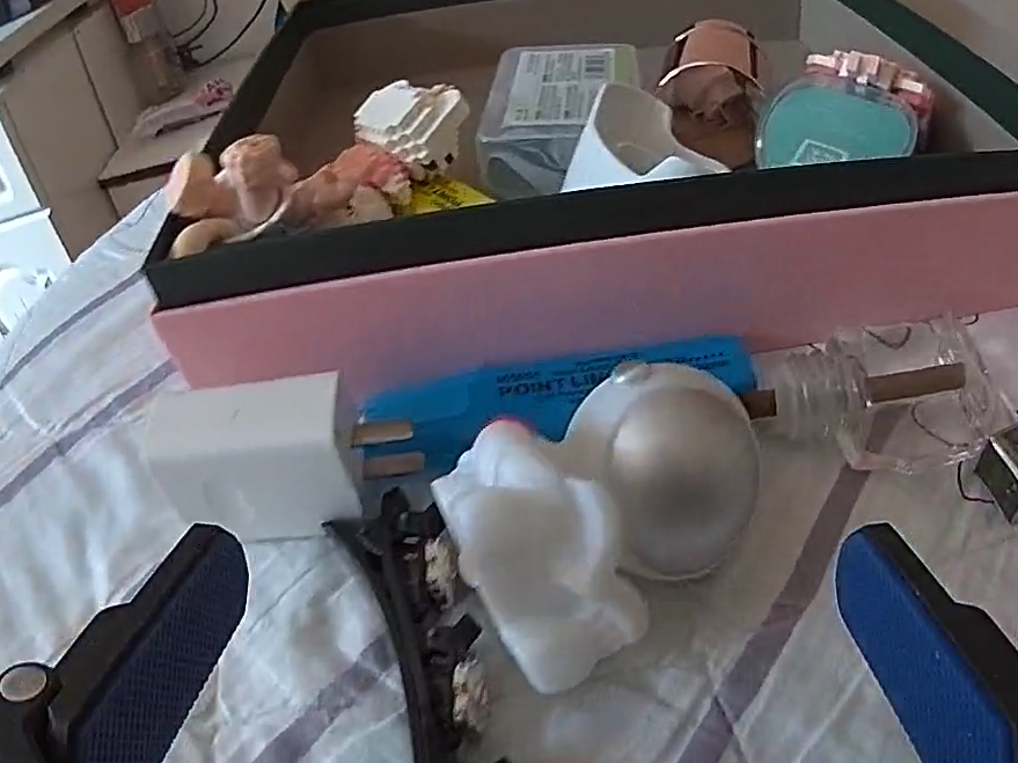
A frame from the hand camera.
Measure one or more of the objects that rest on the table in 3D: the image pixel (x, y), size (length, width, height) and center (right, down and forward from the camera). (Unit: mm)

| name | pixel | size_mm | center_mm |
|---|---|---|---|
| white plastic figurine | [541, 545] | [38, 26, 44] | [6, 37, 131] |

